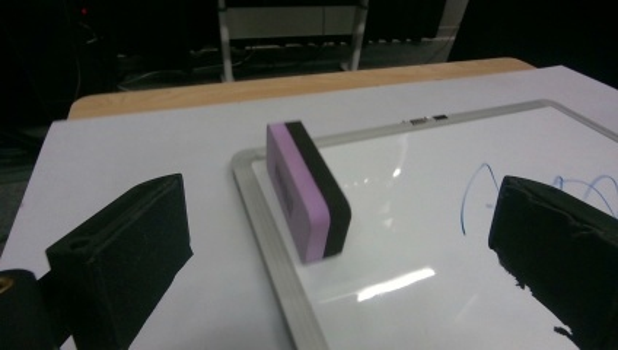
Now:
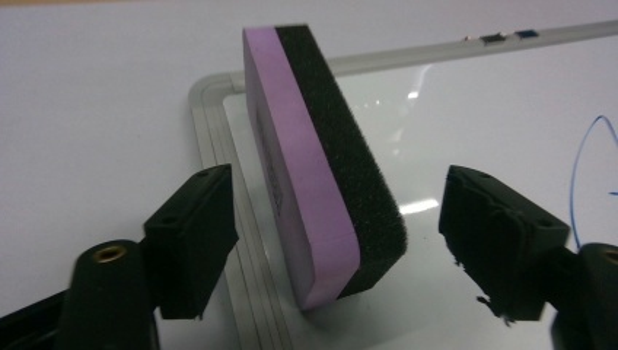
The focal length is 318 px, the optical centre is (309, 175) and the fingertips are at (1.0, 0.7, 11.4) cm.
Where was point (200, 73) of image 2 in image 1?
[234, 150]
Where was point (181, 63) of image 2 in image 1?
[222, 144]
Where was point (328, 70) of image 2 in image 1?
[313, 144]
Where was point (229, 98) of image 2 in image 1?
[255, 162]
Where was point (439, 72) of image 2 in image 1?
[385, 142]
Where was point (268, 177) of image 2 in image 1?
[284, 201]
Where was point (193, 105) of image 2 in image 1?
[234, 167]
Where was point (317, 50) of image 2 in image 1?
[306, 134]
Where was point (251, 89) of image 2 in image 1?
[271, 154]
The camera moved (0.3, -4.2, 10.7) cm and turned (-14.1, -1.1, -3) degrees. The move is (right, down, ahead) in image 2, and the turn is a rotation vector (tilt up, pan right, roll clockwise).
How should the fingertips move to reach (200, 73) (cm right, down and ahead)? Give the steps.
Match in image 1: (234, 150)
Lens distortion: small
Corrected for the turn = (234, 150) rotated by (14.1, 1.1, 3) degrees = (240, 64)
Disparity in x = 240 - 200 = 40 px
Pixels from centre = 240 - 309 = -69 px
Depth = (focal length * move right - pixels from centre * move ahead) / disparity = (318 * 0.3 - (-69) * 10.7) / 40 = (95.4 - (-738.3)) / 40 = 833.7 / 40 = 20.8 cm
Right of the camera = (x - centre x) * depth / focal length = (200 - 309) * 20.8 / 318 = -7.1 cm
Down from the camera = (y - centre y) * depth / focal length = (73 - 175) * 20.8 / 318 = -6.7 cm
Offset = (right, down, depth) - fingertips = (-7.1, -6.7, 20.8) - (1.0, 0.7, 11.4) = (-8.1, -7.4, 9.4) cm
If I closed now, would that point be between the fingertips? no
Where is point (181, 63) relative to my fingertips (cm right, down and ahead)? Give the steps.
Match in image 1: (222, 144)
Lens distortion: small
Corrected for the turn = (222, 144) rotated by (14.1, 1.1, 3) degrees = (228, 57)
Disparity in x = 228 - 181 = 47 px
Pixels from centre = 228 - 309 = -81 px
Depth = (focal length * move right - pixels from centre * move ahead) / disparity = (318 * 0.3 - (-81) * 10.7) / 47 = (95.4 - (-866.7)) / 47 = 962.1 / 47 = 20.5 cm
Right of the camera = (x - centre x) * depth / focal length = (181 - 309) * 20.5 / 318 = -8.3 cm
Down from the camera = (y - centre y) * depth / focal length = (63 - 175) * 20.5 / 318 = -7.2 cm
Offset = (right, down, depth) - fingertips = (-8.3, -7.2, 20.5) - (1.0, 0.7, 11.4) = (-9.3, -7.9, 9.1) cm
If I closed now, would that point be between the fingertips? no
